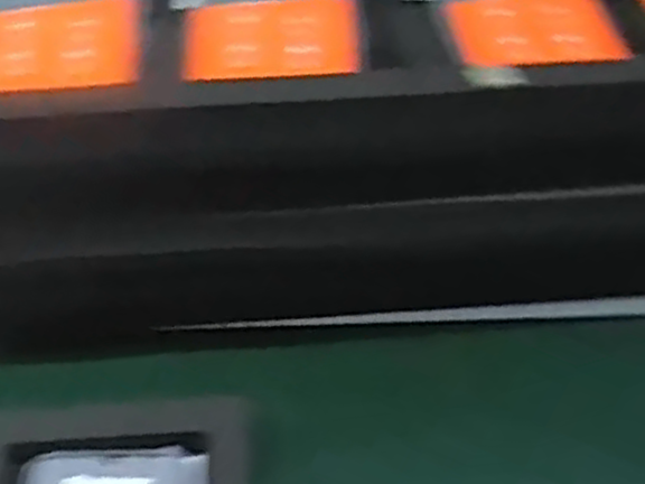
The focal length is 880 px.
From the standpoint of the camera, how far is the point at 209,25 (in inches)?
16.89

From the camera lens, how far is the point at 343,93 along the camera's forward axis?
1.218 ft

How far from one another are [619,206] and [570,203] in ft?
0.09

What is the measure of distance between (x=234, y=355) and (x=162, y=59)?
174 millimetres

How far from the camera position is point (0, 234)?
0.40 meters

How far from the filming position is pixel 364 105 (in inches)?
14.72

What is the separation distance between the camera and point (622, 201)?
445mm

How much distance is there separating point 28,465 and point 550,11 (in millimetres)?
341

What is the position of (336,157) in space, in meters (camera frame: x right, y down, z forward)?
(0.006, -0.037, 0.393)

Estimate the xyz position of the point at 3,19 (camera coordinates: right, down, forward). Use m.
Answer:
(-0.152, -0.105, 0.427)

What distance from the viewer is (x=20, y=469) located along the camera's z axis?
0.42 metres

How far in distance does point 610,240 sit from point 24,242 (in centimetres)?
29.5

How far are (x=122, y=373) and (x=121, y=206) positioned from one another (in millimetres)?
124

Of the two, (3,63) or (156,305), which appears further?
(156,305)

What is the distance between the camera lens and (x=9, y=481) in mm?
413

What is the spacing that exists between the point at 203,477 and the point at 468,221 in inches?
7.19

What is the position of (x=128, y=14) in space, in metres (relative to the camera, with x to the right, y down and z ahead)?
(-0.094, -0.109, 0.435)

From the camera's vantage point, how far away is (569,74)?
38.8 centimetres

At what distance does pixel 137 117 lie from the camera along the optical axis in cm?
36.6
